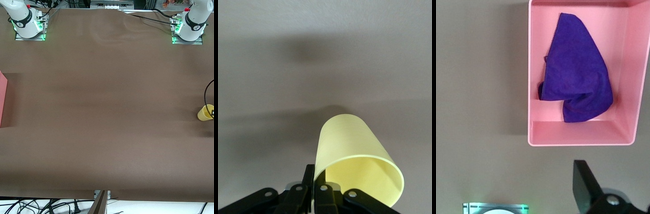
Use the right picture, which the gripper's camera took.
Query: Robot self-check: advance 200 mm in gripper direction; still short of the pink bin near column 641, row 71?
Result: Yes
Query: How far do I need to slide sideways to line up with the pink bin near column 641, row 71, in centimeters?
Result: Right: 26.3 cm
